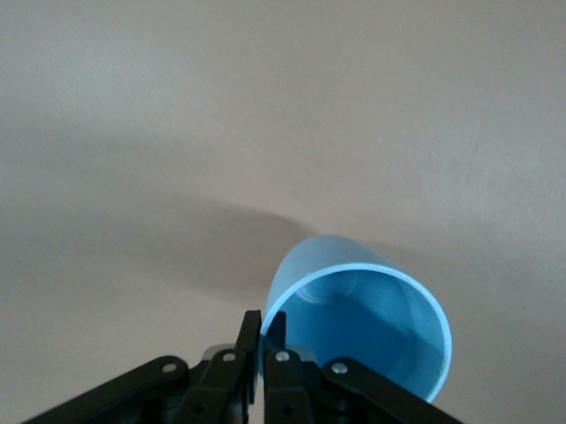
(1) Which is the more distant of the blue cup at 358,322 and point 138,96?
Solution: point 138,96
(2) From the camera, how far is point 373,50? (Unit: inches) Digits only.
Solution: 9.8
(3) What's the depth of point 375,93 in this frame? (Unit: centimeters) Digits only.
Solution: 25.3
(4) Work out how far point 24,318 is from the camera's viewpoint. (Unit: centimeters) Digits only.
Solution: 29.0
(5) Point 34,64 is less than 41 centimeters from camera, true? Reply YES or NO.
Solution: YES
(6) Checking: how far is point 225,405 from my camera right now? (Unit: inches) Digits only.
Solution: 3.5
